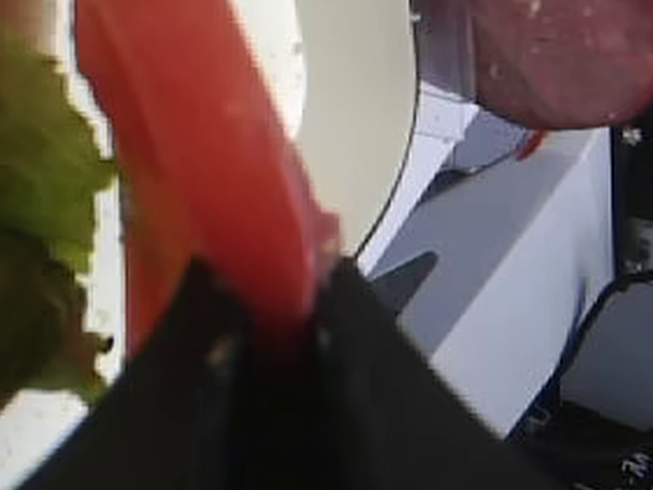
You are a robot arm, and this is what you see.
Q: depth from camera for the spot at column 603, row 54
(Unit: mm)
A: 244 millimetres
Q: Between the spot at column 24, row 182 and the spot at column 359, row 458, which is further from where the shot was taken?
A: the spot at column 24, row 182
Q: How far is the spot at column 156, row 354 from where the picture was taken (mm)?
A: 96 millimetres
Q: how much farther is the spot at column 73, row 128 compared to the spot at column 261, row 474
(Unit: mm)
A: 32 millimetres
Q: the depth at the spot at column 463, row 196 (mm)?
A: 436 millimetres
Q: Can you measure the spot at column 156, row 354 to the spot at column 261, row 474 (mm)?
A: 22 millimetres
